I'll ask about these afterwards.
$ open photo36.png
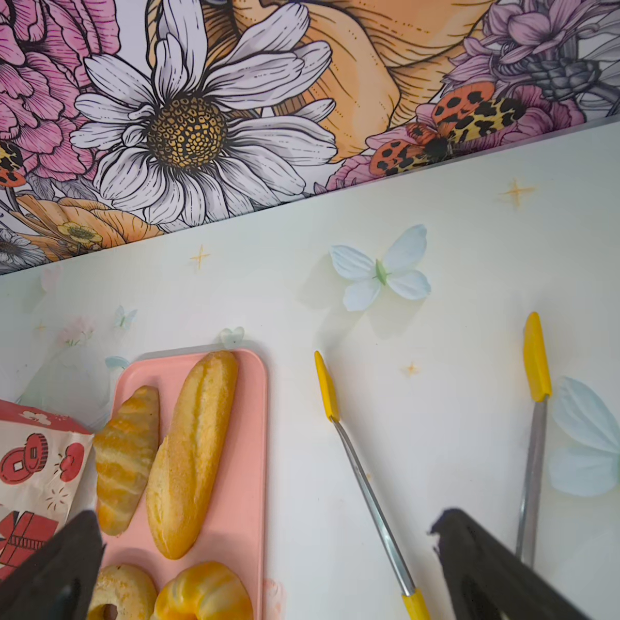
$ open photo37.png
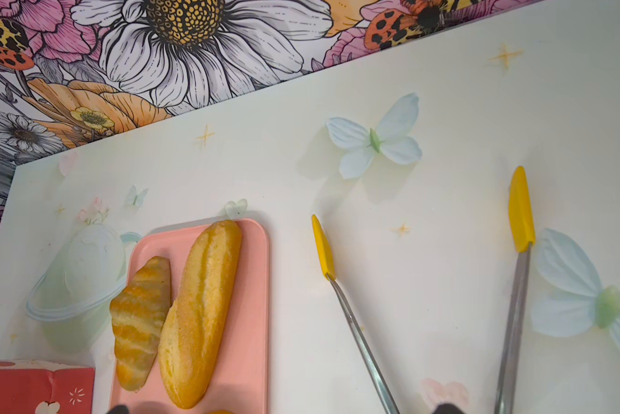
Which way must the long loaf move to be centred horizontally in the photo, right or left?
right
